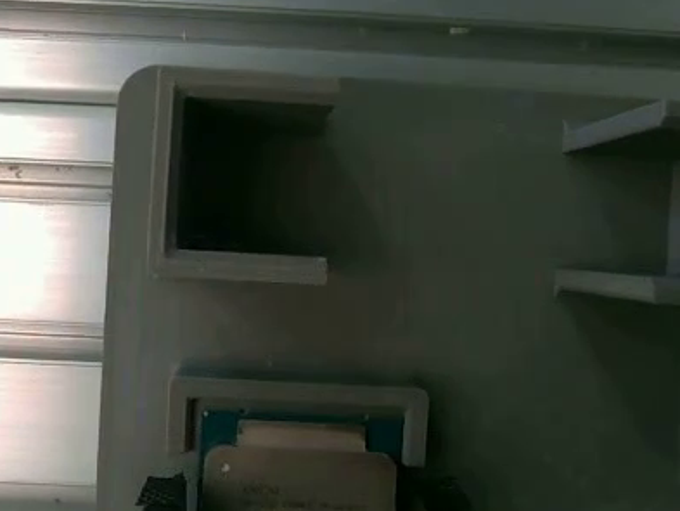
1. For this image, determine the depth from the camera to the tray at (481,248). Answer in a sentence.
From where the picture was taken, the tray at (481,248) is about 16.8cm away.
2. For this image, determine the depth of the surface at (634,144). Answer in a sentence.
From where the picture was taken, the surface at (634,144) is about 15.4cm away.
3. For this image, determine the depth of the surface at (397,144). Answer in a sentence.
From where the picture was taken, the surface at (397,144) is about 16.5cm away.
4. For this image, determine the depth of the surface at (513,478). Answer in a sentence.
From where the picture was taken, the surface at (513,478) is about 17.3cm away.
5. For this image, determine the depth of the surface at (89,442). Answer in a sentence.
From where the picture was taken, the surface at (89,442) is about 16.3cm away.
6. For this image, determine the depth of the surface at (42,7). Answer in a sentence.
From where the picture was taken, the surface at (42,7) is about 15.7cm away.
